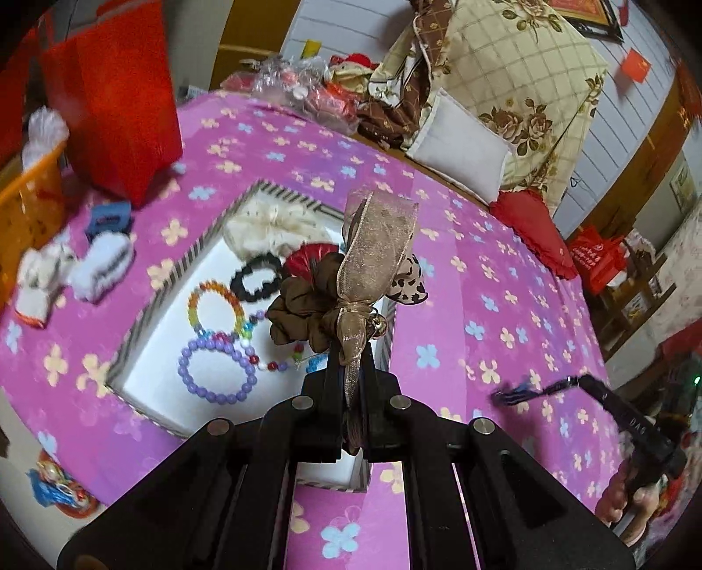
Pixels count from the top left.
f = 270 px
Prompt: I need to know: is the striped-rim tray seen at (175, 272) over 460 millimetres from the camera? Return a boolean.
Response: False

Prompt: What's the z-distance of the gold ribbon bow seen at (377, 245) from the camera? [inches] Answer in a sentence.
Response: Along the camera's viewing axis, the gold ribbon bow seen at (377, 245) is 4.2 inches out.

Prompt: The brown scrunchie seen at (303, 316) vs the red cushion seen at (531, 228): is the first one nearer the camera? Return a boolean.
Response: True

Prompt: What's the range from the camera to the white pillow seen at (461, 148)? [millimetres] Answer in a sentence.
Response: In camera coordinates, the white pillow seen at (461, 148) has a depth of 865 millimetres.

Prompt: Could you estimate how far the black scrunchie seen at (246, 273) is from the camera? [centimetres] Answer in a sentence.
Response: The depth of the black scrunchie seen at (246, 273) is 29.0 centimetres.

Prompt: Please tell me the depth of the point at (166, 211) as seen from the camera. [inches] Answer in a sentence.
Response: The point at (166, 211) has a depth from the camera of 11.9 inches.

